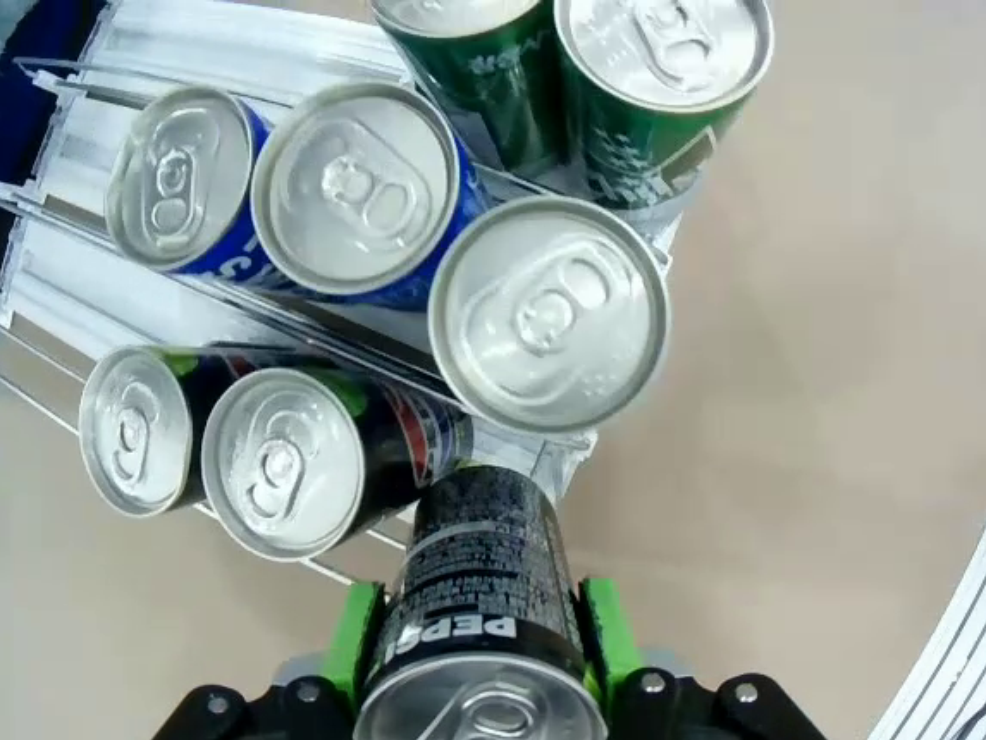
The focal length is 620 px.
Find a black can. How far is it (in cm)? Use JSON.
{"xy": [315, 451], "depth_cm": 15.8}
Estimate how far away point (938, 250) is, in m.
0.238
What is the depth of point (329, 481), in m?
0.159
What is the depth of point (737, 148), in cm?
24.9
